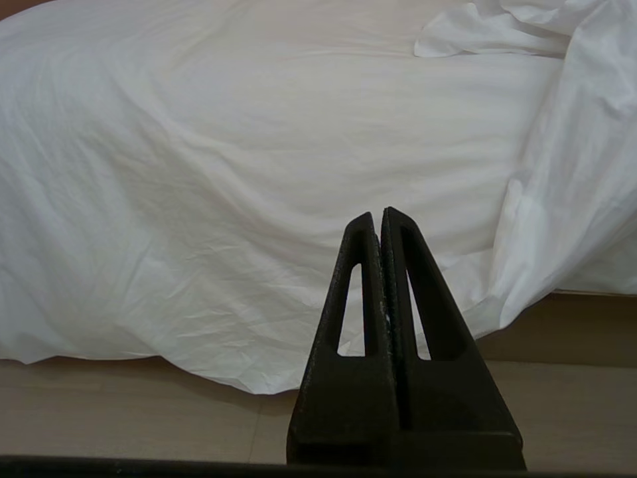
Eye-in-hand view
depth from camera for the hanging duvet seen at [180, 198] 0.564 metres.
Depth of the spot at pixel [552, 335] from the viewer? 0.812 metres.
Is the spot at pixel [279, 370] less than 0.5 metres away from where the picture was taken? No.
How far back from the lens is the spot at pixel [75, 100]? 0.561 metres.
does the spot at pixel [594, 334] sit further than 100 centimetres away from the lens No.
